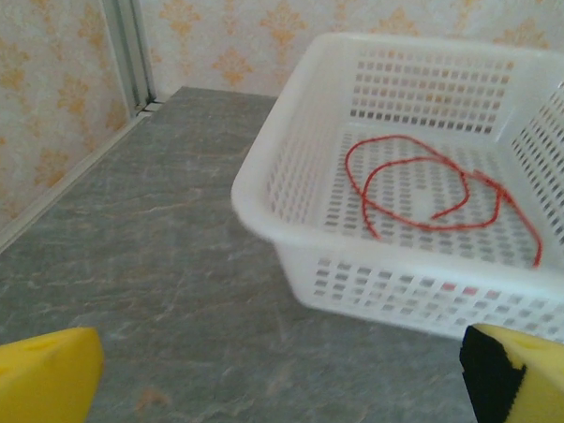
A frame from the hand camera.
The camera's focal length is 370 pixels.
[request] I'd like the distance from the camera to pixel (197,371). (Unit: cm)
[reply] 22.3 centimeters.
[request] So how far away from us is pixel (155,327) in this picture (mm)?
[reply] 245 millimeters.
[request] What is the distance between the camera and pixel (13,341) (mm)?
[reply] 233 millimeters.
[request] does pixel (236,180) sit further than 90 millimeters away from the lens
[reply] Yes.
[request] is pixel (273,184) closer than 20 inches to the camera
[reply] Yes.
